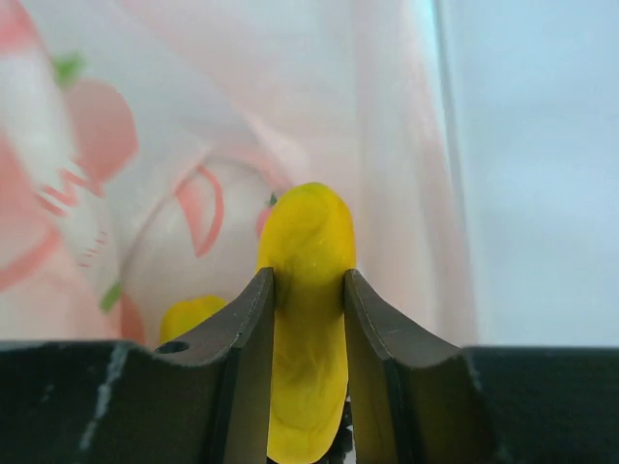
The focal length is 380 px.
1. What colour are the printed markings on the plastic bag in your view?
Red, with some green
2. between the yellow fruit @ (308, 222) and pixel (234, 276) which is further from camera
pixel (234, 276)
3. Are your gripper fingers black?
Yes, they are.
4. distance from camera to pixel (227, 424)?
6.1 cm
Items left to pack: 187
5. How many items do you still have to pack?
187 items
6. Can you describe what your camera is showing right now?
My black gripper fingers are around a long, rounded yellow object, with another yellow object beside it and a whitish plastic bag with coloured printing behind them.
7. Which lies at a shorter distance from the camera: pixel (178, 68) or pixel (305, 31)?
pixel (178, 68)
